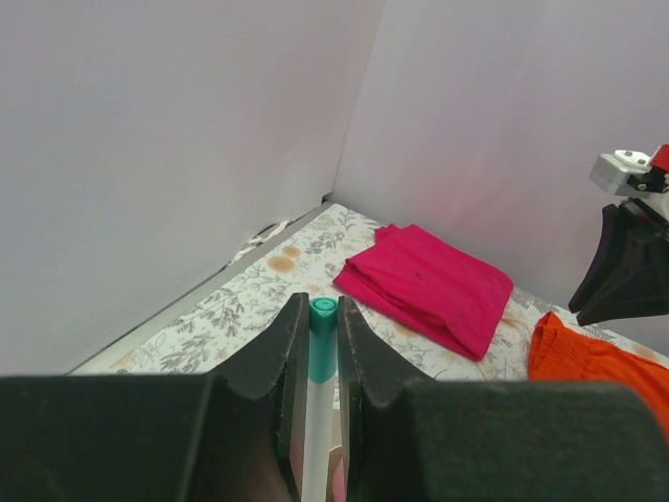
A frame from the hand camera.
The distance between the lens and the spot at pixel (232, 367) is 3.2 in.
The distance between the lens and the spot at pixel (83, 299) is 15.4 in.
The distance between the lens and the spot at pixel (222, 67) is 16.5 in.
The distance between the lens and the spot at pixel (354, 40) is 25.6 in.
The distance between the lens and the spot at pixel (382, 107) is 29.4 in.
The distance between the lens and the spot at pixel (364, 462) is 2.4 in.
